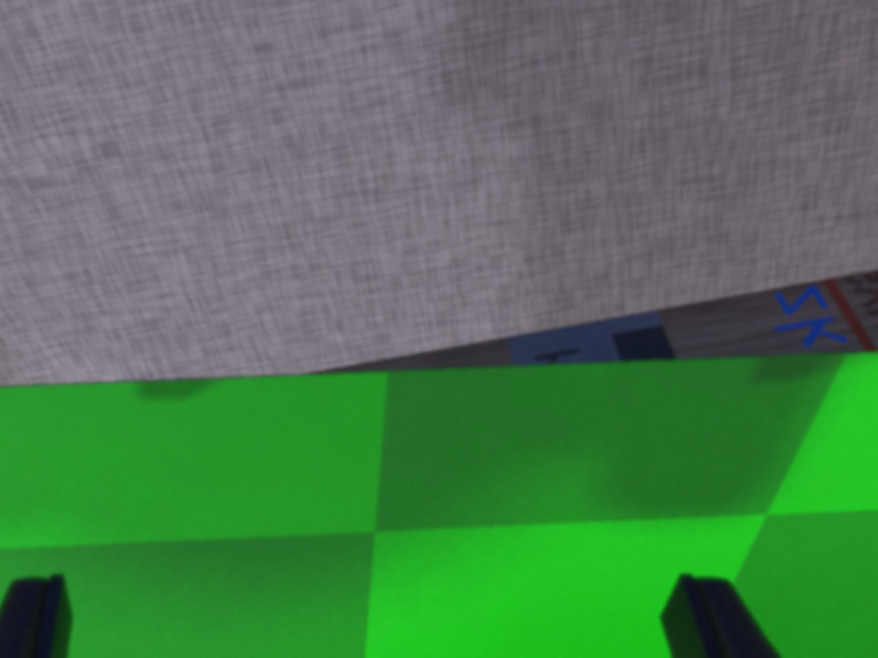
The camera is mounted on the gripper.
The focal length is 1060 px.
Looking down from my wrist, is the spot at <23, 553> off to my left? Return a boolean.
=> True
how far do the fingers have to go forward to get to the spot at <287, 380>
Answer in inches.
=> 0.9 in.
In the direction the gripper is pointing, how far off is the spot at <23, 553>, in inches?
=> 0.9 in.
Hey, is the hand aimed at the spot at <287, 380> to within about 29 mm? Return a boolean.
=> True
